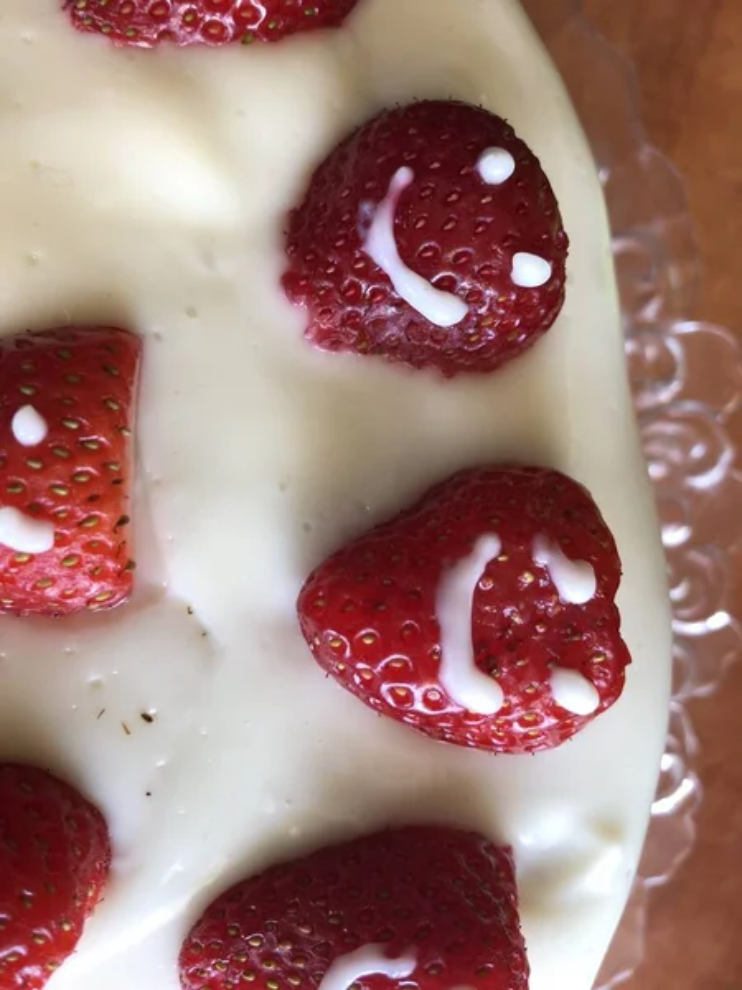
Quick one: depth of point (601, 302)?
(a) 13.1 cm (b) 7.5 cm (c) 22.8 cm (d) 4.3 cm
c
Is the white icing at pixel (460, 632) less than 10 cm from the camera?
(a) No (b) Yes
a
From the viewpoint of this shot, is point (169, 329) under 9 cm away?
(a) Yes (b) No
b
Which has the larger depth value, point (195, 617) or point (685, 444)?
(a) point (685, 444) (b) point (195, 617)
a
camera to the sliced strawberry at pixel (477, 612) distance pls
(a) 5.5 cm (b) 10.3 cm (c) 2.9 cm (d) 19.4 cm
d
Please determine how far apart the white icing at pixel (460, 632) and the sliced strawberry at pixel (477, 612) are.
0.3 cm
how far away is point (195, 617) from point (601, 302)
(a) 11.4 cm (b) 6.4 cm (c) 3.6 cm
b
